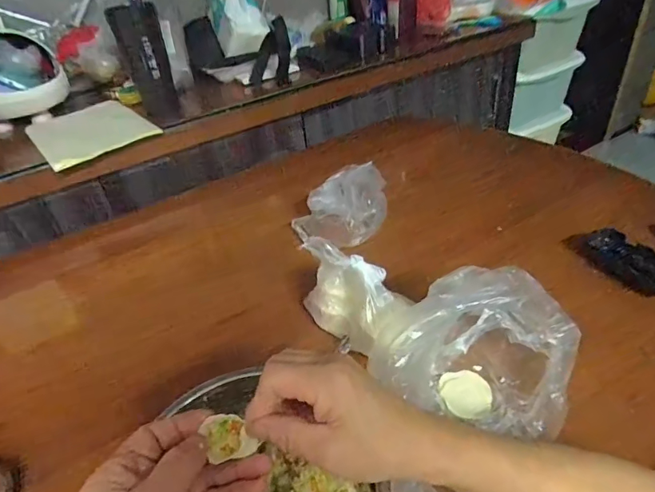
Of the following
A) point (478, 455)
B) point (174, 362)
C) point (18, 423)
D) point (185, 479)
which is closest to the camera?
point (185, 479)

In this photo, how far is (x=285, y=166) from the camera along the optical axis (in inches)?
41.39

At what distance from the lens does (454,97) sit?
1.215 metres

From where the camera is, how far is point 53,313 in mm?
888

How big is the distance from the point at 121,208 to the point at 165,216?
88 millimetres

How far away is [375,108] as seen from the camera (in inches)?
43.02

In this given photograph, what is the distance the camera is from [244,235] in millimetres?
1055

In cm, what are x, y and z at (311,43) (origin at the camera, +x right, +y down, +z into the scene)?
(-4.0, -51.9, 114.7)

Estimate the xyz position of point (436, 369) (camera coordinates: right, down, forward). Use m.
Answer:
(0.112, 0.127, 0.461)

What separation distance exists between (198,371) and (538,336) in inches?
30.93

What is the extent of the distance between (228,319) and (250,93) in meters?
0.516

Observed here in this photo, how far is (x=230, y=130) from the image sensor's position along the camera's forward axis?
969mm

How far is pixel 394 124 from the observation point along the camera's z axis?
1091mm

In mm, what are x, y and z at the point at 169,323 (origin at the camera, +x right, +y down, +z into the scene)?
(-356, 176, 1008)

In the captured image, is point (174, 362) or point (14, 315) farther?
point (174, 362)

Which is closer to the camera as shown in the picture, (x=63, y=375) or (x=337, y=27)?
(x=63, y=375)

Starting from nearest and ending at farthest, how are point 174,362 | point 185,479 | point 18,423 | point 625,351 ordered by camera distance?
1. point 185,479
2. point 625,351
3. point 18,423
4. point 174,362

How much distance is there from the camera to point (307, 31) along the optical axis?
4.047ft

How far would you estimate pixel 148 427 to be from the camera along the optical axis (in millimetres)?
291

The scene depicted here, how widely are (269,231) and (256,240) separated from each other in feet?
0.123

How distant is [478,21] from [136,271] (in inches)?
44.06

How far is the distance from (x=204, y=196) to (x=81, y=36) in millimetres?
391

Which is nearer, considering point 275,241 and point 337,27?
point 275,241
